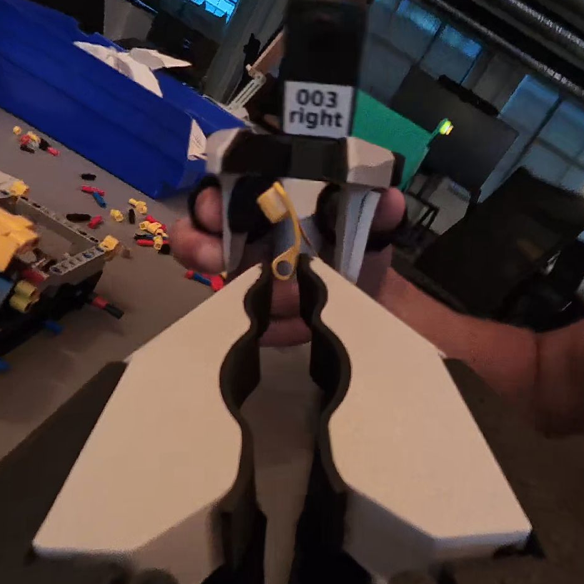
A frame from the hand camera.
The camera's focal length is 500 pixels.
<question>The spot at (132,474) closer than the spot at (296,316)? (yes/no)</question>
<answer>Yes.</answer>
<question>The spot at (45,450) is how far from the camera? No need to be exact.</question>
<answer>Roughly 3 inches from the viewpoint.</answer>
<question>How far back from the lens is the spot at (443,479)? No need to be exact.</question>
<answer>It's 3 inches away.</answer>
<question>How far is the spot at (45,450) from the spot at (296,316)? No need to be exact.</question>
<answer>About 8 inches apart.</answer>
